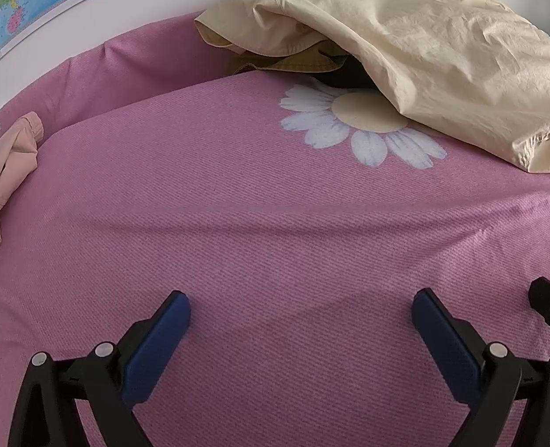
* **distance from camera to the spot at (397, 431):** 3.0 inches
* **the spot at (322, 28) camera depth:** 6.4 inches
* **the spot at (153, 375) distance from viewpoint:** 2.9 inches
* **distance camera to the spot at (215, 204):** 6.0 inches
* **the spot at (164, 114) depth value:** 8.4 inches
